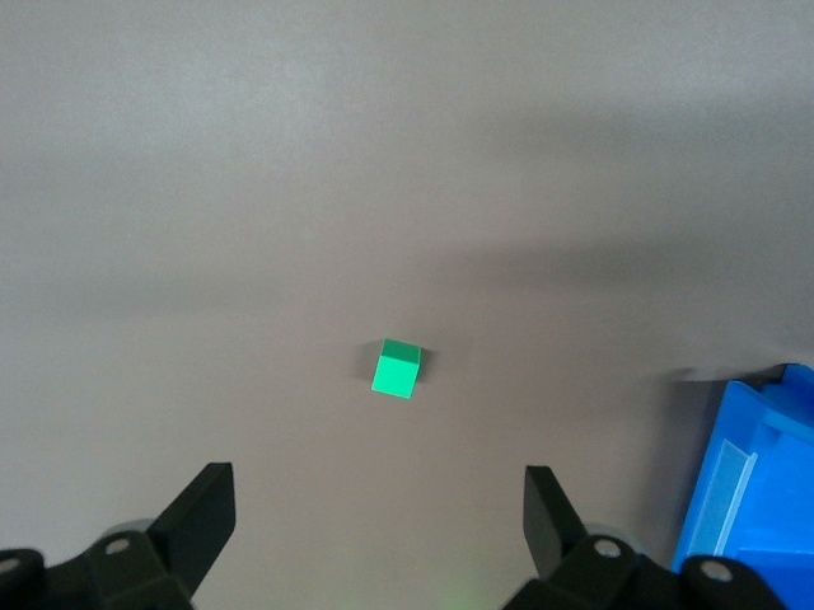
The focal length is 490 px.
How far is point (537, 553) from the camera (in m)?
0.134
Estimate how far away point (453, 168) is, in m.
0.387
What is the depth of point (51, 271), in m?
0.441
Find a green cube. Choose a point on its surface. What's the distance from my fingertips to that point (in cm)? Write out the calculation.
Where the fingertips would meet: at (379, 496), depth ≈ 16.4 cm
Green cube: at (400, 361), depth ≈ 41.8 cm
Forward = object depth − fingertip depth = 41.8 − 16.4 = 25.4 cm
Right of the fingertips ≈ 0.1 cm
Down from the fingertips ≈ -1.9 cm
Distance = √(forward² + right² + down²) = √(25.4² + 0.1² + (-1.9)²) = 25.5 cm
